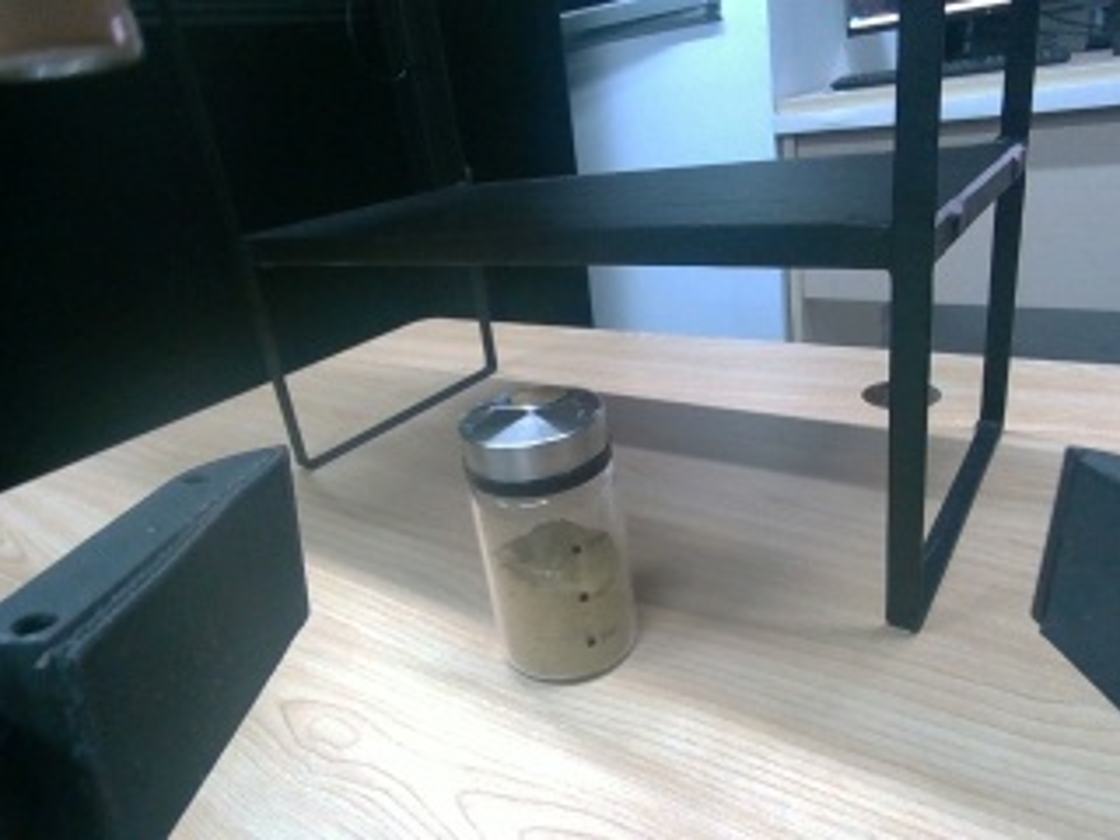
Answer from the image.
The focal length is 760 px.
Which way along the image's horizontal axis does the small jar need to go to meet the two-level black metal rack at (866, 211)? Reply with left or right. right
I'm curious, is the small jar narrower than 30 mm? Write 1 for yes and 0 for no. 0
is the two-level black metal rack at (866, 211) down or up from the small jar in the photo? one word answer up
